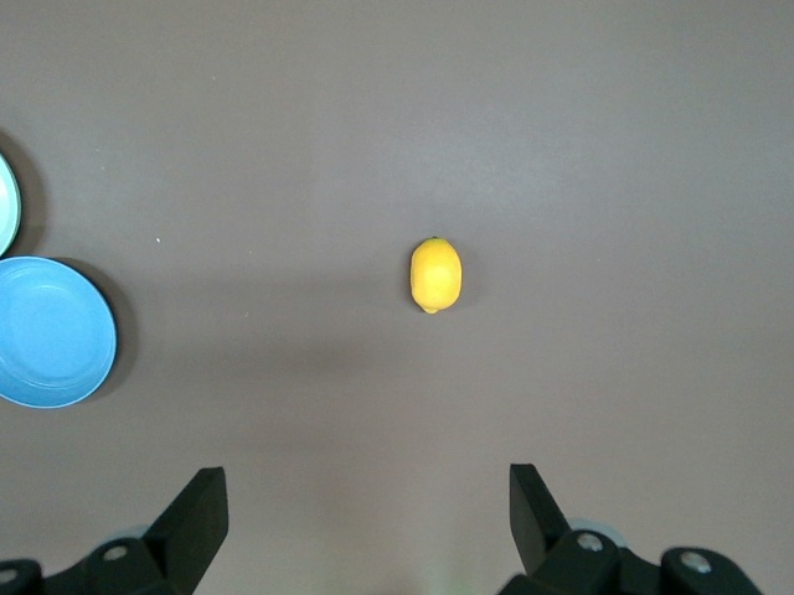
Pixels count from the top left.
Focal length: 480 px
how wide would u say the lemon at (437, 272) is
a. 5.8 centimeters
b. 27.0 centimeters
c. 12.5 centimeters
a
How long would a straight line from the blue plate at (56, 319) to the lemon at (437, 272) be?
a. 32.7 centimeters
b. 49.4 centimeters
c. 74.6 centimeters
b
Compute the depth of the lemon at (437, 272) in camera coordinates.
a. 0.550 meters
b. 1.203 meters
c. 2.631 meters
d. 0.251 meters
a
